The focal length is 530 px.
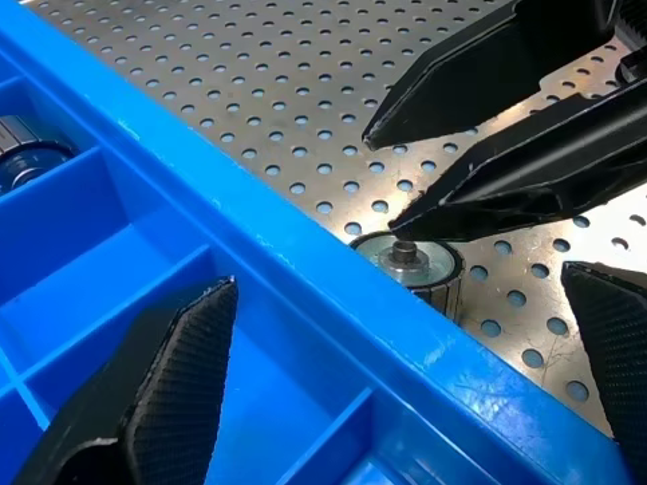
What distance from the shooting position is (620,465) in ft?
0.268

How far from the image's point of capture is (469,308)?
172 millimetres

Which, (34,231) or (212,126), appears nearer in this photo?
(34,231)

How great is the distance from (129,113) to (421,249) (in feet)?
0.297

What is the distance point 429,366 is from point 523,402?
0.054 ft

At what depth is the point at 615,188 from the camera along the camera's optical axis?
106 millimetres

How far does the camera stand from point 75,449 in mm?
62

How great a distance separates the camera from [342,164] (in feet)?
0.718

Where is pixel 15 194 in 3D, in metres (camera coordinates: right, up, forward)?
(-0.086, 0.013, 0.151)

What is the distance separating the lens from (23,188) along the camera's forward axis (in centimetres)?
15.2

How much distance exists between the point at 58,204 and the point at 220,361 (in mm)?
95

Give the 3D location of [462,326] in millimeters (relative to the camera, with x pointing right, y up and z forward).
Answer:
(45, -27, 169)

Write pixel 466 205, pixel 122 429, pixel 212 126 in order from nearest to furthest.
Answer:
1. pixel 122 429
2. pixel 466 205
3. pixel 212 126

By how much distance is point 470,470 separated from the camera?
98 mm

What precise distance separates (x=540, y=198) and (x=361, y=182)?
11.0 centimetres

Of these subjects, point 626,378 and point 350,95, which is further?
point 350,95

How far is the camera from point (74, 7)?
32.3 cm

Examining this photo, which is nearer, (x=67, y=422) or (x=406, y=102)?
(x=67, y=422)

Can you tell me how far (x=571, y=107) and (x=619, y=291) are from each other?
4.0 centimetres

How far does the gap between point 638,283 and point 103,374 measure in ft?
0.264

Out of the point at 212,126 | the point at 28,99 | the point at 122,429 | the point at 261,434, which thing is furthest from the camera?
the point at 212,126

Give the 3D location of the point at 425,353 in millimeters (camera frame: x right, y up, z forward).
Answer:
(18, -20, 96)

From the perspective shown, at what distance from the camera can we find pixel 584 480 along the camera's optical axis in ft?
0.265
